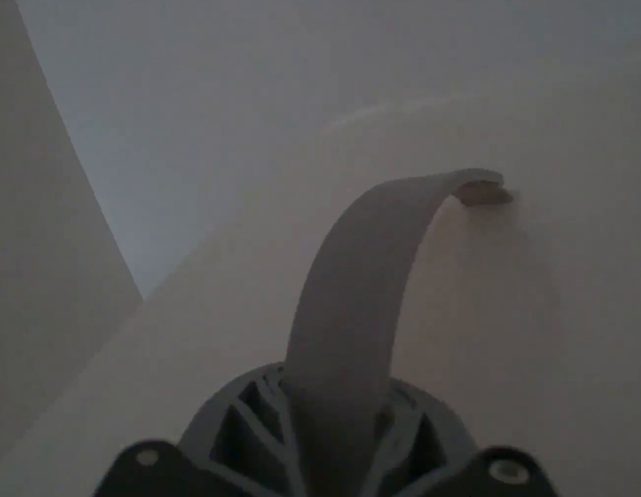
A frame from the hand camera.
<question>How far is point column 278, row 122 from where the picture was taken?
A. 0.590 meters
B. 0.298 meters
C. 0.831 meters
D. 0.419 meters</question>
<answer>D</answer>
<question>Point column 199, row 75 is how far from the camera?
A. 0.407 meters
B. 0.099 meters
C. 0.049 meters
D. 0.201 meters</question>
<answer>A</answer>
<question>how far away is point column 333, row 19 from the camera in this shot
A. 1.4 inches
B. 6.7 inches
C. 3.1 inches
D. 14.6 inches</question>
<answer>D</answer>
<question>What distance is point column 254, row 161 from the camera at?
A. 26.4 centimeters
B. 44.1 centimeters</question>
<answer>B</answer>
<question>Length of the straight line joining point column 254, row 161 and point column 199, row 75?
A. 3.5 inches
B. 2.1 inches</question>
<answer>A</answer>
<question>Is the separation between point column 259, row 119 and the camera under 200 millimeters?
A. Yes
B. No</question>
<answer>B</answer>
